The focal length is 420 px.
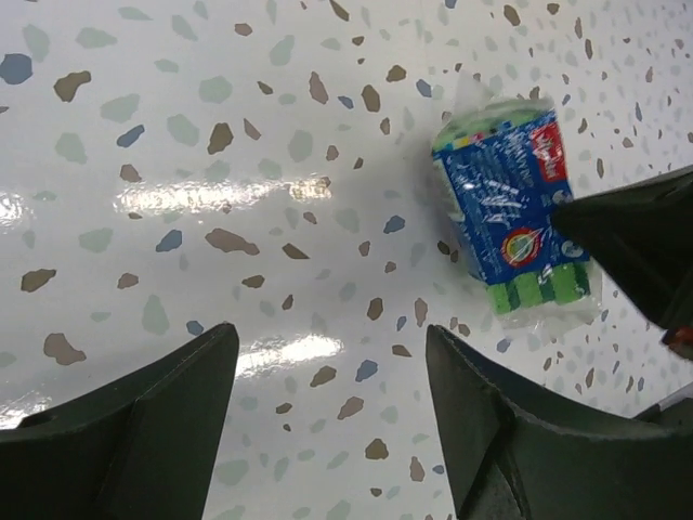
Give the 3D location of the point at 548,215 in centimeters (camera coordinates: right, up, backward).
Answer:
(10.8, 2.7, -23.3)

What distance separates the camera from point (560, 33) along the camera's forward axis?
39.5cm

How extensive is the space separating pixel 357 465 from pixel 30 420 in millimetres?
244

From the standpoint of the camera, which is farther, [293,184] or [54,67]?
[293,184]

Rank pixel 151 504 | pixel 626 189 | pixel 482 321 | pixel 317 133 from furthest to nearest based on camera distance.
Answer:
pixel 482 321
pixel 317 133
pixel 626 189
pixel 151 504

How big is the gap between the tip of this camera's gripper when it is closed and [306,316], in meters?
0.119

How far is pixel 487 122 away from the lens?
22.5 cm

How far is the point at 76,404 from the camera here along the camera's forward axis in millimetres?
80

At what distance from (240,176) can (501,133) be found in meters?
0.146

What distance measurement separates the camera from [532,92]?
37.5cm

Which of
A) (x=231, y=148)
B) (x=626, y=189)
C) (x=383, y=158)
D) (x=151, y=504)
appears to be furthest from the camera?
(x=383, y=158)

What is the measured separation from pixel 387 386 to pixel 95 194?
0.695 ft

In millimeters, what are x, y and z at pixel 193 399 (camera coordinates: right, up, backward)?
(-40, -34, -105)

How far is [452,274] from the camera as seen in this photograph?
0.325 meters

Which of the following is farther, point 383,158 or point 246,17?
point 383,158

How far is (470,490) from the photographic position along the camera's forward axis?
0.319 feet

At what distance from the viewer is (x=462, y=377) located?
0.103 meters

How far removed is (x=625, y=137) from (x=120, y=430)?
0.529 m

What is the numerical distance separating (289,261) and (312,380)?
0.077m

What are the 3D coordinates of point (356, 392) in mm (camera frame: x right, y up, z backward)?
(2, -86, -282)

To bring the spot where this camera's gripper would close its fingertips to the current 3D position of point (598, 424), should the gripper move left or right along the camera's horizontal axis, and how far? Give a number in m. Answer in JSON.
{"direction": "right", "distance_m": 0.046}

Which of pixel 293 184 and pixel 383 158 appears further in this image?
pixel 383 158

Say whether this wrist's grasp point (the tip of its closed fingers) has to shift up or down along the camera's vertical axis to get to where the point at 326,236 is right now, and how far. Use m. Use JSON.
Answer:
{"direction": "up", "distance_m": 0.042}

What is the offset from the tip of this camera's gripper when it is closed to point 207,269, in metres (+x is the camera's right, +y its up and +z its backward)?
(-0.074, 0.021, -0.088)

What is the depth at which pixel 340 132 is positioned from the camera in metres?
0.279

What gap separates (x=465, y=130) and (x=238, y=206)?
135mm

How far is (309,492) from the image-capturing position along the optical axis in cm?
26.4
